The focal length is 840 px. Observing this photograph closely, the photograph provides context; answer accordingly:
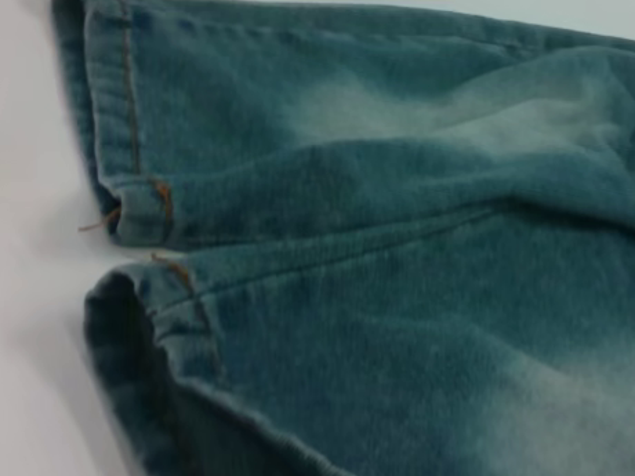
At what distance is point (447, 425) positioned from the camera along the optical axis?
0.255 m

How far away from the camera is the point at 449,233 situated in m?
0.317

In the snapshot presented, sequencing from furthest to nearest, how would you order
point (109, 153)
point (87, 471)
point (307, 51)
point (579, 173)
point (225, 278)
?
point (307, 51)
point (579, 173)
point (109, 153)
point (225, 278)
point (87, 471)

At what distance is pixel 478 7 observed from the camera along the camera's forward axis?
0.550 metres

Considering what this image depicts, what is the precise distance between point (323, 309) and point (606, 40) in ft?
1.123

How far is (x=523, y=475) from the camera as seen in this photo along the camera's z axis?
0.821 feet

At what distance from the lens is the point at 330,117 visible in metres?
0.376

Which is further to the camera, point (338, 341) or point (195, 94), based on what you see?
point (195, 94)

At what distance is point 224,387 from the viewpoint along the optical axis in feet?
0.789

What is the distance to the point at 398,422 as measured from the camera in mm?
251

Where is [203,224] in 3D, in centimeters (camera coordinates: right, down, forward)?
(-3.8, -0.5, 28.1)

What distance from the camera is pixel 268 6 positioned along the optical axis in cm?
43.0

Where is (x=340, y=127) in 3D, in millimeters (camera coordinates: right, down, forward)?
(10, -49, 372)

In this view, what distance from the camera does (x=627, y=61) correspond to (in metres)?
0.444

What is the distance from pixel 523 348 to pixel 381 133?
12.7cm

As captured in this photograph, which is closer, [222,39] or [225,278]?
[225,278]

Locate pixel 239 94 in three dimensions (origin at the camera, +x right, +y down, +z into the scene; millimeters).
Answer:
(-34, -63, 366)

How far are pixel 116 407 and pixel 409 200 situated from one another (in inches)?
5.12

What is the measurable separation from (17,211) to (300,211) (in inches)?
3.63

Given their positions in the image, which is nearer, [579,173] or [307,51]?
[579,173]

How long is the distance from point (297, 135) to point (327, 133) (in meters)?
0.015

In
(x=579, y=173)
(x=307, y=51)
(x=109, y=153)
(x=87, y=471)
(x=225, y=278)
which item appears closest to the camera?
(x=87, y=471)

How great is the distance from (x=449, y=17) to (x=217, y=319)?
292mm
